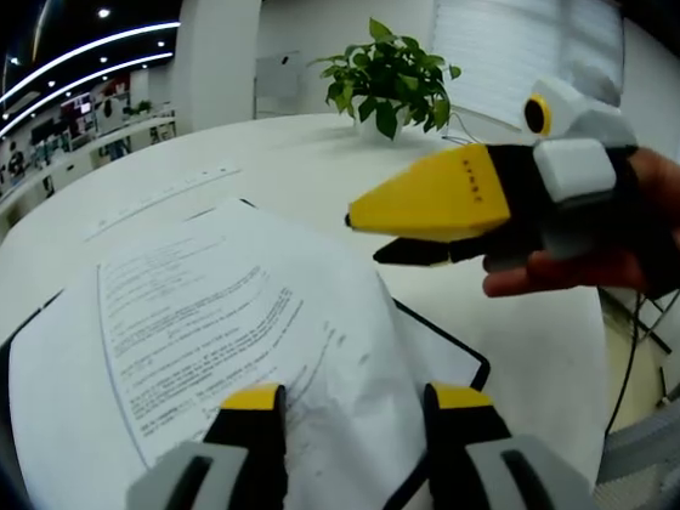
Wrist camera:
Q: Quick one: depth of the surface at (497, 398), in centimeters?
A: That's 12.2 cm.
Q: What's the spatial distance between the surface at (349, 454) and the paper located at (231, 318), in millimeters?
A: Best guess: 109 mm.
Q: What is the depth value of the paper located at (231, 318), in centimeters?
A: The camera is 15.3 cm from the paper located at (231, 318).
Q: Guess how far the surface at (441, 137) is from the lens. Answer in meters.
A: 0.950 m or so.
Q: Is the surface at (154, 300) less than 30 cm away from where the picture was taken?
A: Yes.
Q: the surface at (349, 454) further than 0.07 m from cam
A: Yes.
